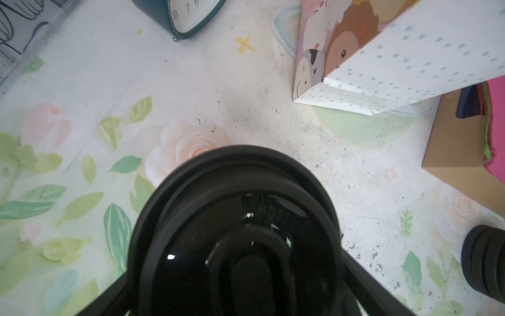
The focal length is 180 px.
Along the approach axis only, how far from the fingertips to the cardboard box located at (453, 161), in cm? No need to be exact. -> 13
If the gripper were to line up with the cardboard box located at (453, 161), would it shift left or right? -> right
